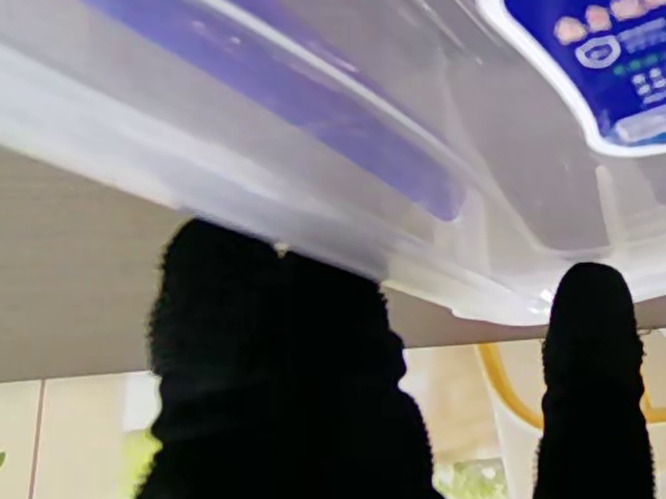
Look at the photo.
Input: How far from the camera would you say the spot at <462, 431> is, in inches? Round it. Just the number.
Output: 18
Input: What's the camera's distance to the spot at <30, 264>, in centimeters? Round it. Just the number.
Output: 29
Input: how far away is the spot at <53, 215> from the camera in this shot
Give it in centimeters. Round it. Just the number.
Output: 26
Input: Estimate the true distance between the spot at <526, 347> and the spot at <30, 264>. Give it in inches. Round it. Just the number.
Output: 12
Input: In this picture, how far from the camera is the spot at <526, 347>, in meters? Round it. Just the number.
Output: 0.49
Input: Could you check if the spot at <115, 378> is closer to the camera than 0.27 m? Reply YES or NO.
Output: NO
